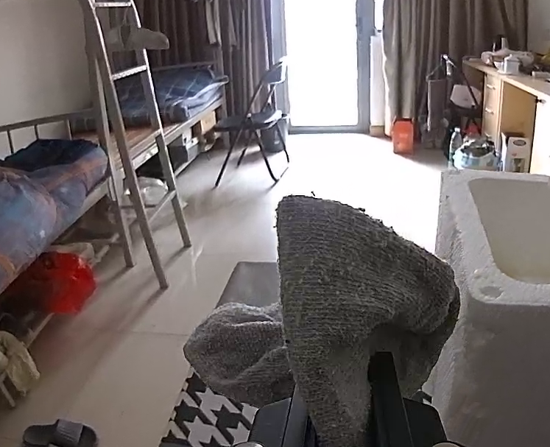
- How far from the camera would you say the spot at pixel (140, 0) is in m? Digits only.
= 3.52
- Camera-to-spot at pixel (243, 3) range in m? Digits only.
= 3.38
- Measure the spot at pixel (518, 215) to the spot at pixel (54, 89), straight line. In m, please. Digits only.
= 3.22
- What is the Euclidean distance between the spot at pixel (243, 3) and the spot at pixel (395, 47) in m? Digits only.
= 1.28
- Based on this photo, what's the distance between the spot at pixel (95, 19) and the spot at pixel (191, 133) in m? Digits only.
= 1.76
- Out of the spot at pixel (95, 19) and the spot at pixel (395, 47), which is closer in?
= spot at pixel (95, 19)
